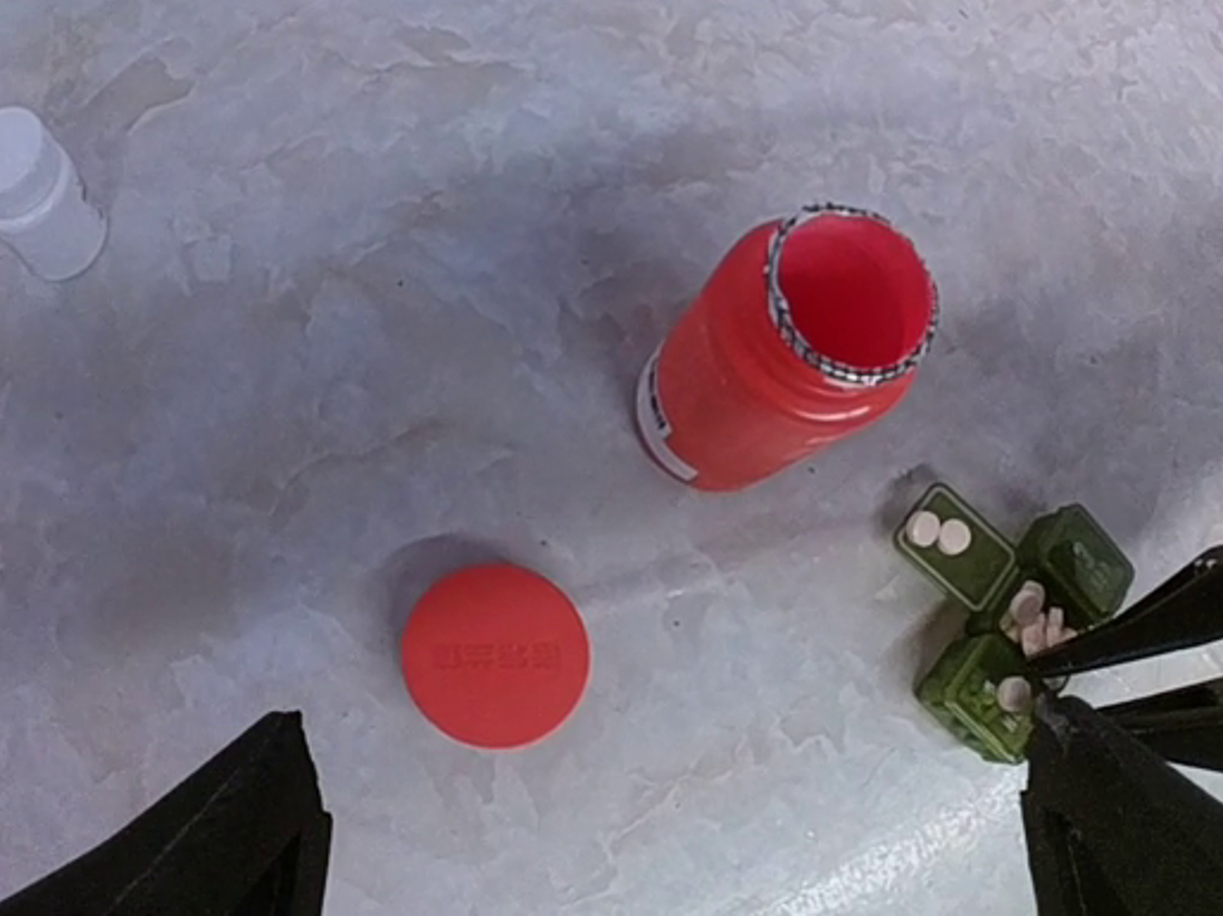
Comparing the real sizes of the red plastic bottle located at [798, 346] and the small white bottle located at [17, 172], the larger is the red plastic bottle.
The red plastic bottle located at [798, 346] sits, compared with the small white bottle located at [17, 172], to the right in the photo.
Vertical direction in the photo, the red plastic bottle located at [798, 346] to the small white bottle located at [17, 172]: up.
